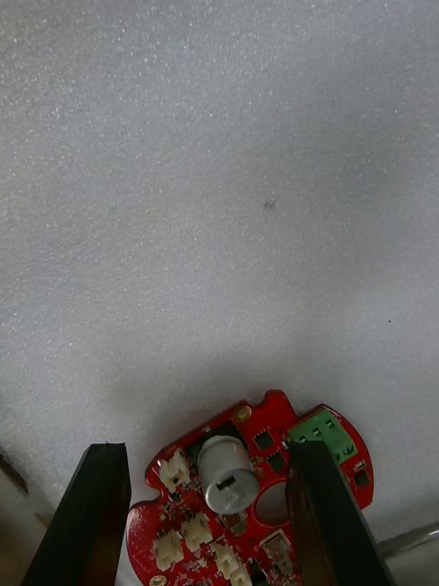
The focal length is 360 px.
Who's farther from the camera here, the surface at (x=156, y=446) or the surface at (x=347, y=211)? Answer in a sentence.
Of the surface at (x=156, y=446) and the surface at (x=347, y=211), the one sitting further away is the surface at (x=156, y=446).
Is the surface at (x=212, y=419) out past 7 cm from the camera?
yes
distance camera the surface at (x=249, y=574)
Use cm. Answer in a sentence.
The surface at (x=249, y=574) sits 12.9 cm from the camera.
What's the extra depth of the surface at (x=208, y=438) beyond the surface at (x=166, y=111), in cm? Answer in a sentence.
Along the viewing axis, the surface at (x=208, y=438) lies beyond the surface at (x=166, y=111) by 2.4 cm.
